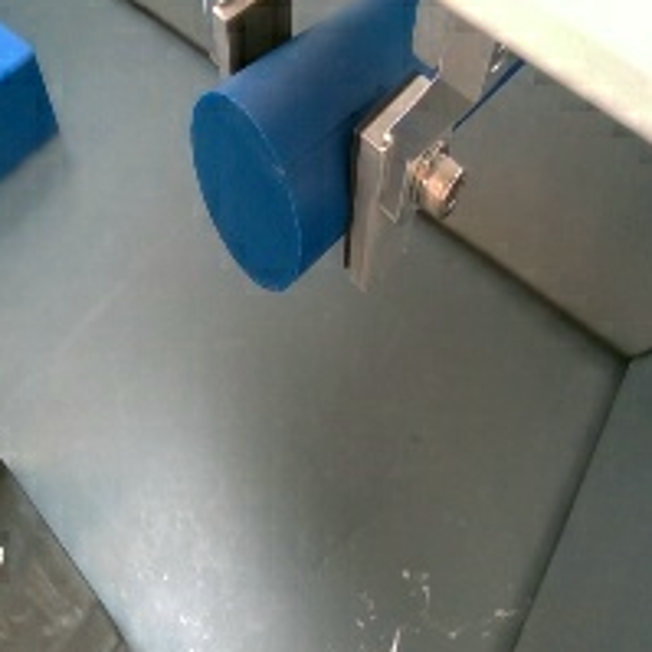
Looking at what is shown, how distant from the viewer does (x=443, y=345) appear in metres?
0.300

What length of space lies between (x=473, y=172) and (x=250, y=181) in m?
0.234

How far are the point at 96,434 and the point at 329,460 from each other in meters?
0.121

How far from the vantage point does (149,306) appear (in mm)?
296

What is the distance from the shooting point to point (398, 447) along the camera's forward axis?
0.271 metres

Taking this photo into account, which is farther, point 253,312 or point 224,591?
point 253,312

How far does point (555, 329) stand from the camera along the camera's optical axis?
1.017ft

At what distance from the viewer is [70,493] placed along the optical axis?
246 millimetres

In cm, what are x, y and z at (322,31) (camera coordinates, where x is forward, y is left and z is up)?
(12.8, 0.1, 5.6)

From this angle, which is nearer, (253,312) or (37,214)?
(253,312)

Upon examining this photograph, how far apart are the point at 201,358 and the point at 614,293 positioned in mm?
231

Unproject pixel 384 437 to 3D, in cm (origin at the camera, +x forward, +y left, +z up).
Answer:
(27.3, -3.0, -4.4)

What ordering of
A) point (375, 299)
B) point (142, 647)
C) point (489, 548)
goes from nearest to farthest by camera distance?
point (142, 647) → point (489, 548) → point (375, 299)

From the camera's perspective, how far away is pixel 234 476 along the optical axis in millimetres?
257

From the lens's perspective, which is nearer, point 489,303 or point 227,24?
point 227,24

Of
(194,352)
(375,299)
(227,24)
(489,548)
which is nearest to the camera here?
(227,24)

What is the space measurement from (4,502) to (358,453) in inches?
6.80

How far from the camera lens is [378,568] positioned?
24.4 centimetres

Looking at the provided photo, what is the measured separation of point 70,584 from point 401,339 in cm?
19.2

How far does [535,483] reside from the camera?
0.268 m

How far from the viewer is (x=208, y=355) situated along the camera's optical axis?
0.285 metres

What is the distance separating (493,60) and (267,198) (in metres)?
0.051

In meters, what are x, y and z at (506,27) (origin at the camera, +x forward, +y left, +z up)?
(0.069, -0.024, 0.030)
